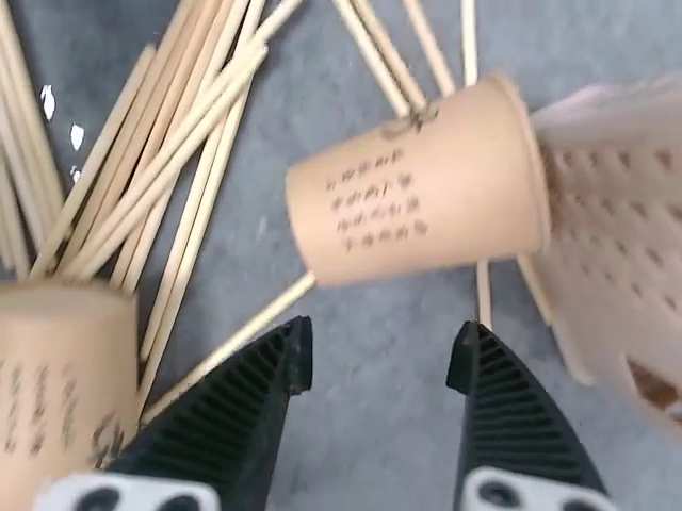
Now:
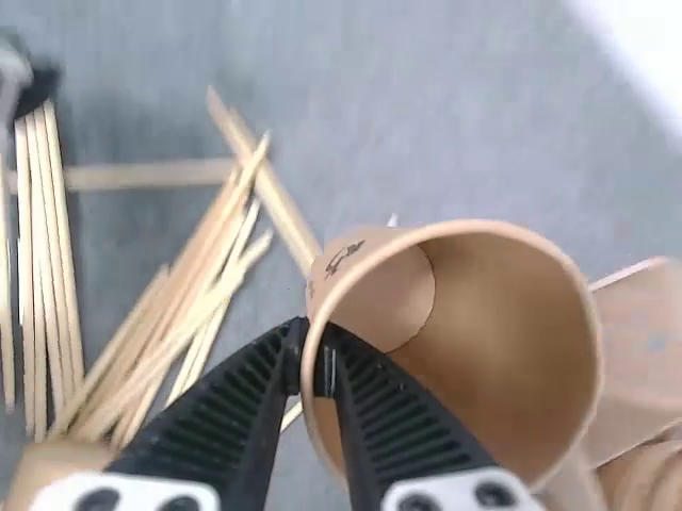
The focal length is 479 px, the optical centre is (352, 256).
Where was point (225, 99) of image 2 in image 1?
out of view
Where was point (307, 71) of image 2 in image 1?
out of view
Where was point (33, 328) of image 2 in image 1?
out of view
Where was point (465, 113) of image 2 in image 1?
out of view
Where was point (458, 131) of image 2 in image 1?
out of view
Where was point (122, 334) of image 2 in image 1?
[103, 139]
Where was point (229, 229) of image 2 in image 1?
out of view
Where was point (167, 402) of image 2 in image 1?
[178, 231]
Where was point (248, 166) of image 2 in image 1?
out of view
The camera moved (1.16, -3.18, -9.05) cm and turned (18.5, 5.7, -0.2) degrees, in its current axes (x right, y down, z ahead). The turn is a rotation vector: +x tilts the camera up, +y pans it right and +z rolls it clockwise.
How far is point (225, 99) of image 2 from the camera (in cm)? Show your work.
Same point in image 1: out of view, so can't triangulate
Depth by eye ≈ 32.9 cm
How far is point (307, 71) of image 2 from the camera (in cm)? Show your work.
Same point in image 1: out of view, so can't triangulate
Depth by eye ≈ 34.6 cm
